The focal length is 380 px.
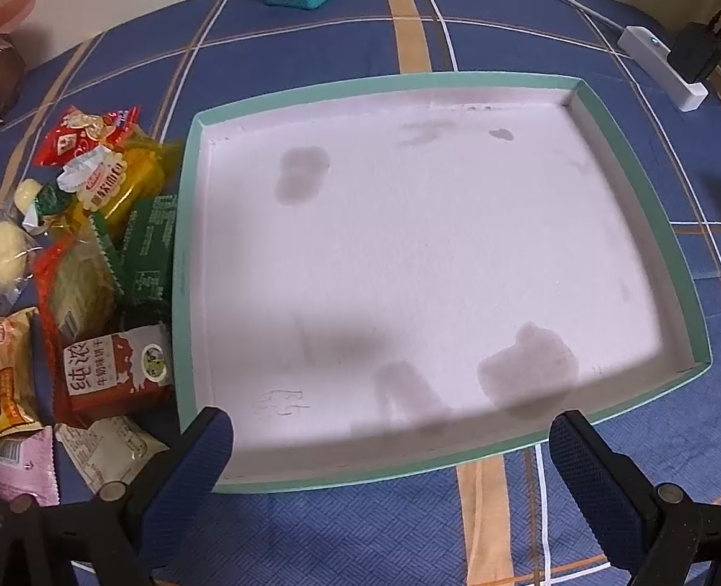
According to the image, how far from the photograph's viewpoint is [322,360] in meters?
0.191

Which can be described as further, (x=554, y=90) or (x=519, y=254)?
(x=554, y=90)

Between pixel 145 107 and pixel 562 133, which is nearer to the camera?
pixel 562 133

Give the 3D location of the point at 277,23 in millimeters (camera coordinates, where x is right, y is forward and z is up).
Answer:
(-86, 300, 263)

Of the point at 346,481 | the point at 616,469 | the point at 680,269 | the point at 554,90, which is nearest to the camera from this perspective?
the point at 616,469

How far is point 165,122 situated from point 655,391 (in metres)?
0.384

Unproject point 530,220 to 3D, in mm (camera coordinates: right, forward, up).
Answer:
(103, 214, 45)

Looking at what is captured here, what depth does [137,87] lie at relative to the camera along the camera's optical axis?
0.281 meters

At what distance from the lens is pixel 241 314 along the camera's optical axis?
0.661 feet

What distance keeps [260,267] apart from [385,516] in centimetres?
14.8

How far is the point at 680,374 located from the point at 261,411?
0.241 metres

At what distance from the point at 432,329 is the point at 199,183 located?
0.169m

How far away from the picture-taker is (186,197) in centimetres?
20.2

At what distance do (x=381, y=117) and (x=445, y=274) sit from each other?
0.123 meters

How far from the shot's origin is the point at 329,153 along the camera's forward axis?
23.5 centimetres

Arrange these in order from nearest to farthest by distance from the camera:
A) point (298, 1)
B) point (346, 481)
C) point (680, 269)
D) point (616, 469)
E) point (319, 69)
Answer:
point (616, 469)
point (346, 481)
point (680, 269)
point (319, 69)
point (298, 1)

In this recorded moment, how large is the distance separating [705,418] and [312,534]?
0.254 metres

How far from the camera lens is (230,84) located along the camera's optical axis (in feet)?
0.878

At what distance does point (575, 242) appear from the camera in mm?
208

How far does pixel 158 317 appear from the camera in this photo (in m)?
0.191

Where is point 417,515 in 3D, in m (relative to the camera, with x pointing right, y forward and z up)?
(0.027, 0.164, -0.110)

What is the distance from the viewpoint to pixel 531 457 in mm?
170
